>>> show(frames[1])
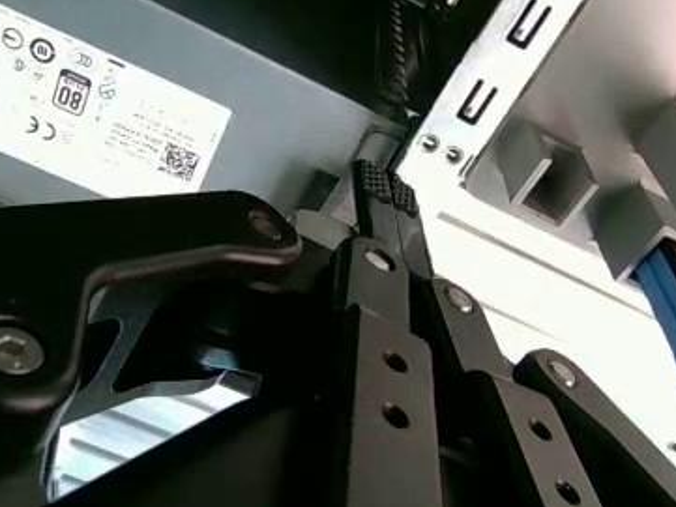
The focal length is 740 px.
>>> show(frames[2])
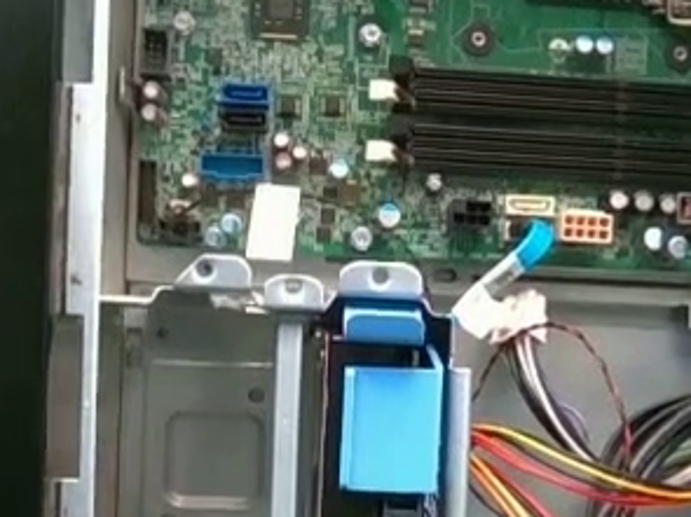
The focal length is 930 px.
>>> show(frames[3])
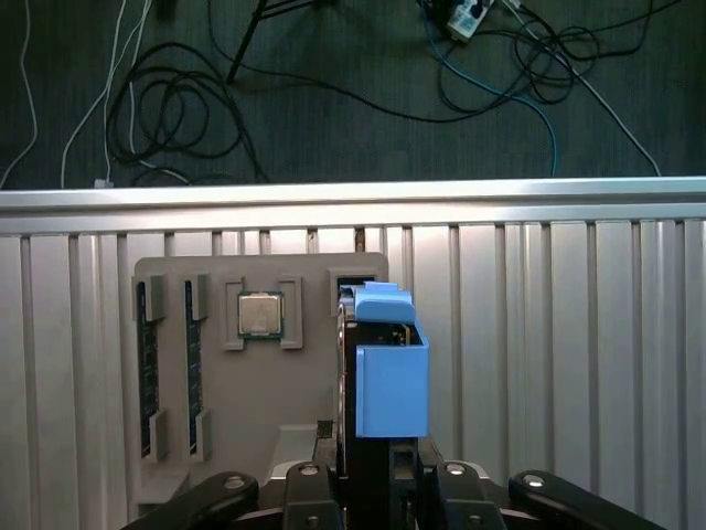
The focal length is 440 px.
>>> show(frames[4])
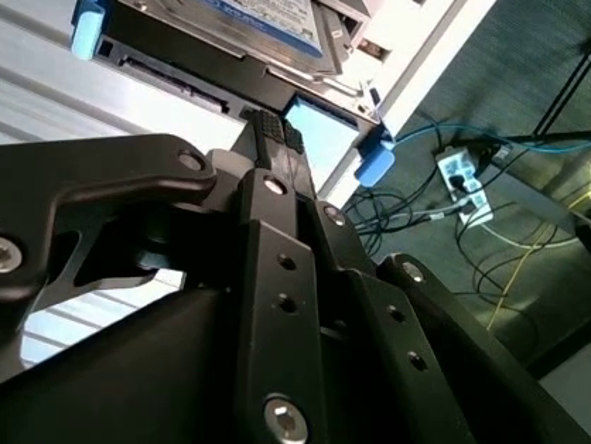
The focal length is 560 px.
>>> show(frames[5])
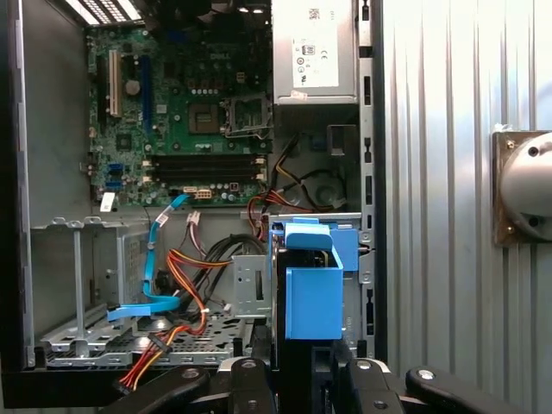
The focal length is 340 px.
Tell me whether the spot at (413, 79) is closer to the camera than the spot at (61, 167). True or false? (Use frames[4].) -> False.
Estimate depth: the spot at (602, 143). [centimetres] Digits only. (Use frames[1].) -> 36.9
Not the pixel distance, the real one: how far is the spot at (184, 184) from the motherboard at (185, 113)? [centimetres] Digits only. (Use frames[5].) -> 9.6
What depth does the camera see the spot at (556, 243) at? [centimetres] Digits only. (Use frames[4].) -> 155.3
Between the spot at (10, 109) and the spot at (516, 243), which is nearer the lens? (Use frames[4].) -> spot at (10, 109)
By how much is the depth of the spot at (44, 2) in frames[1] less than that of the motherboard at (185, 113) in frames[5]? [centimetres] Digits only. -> 27.3
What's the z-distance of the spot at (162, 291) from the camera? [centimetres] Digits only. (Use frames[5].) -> 44.5
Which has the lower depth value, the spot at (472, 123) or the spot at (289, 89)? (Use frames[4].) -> spot at (289, 89)
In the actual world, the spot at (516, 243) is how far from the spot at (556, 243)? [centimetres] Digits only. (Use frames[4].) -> 10.3
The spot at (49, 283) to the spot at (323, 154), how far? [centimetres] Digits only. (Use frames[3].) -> 92.8
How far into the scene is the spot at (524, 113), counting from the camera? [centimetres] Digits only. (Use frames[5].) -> 48.2
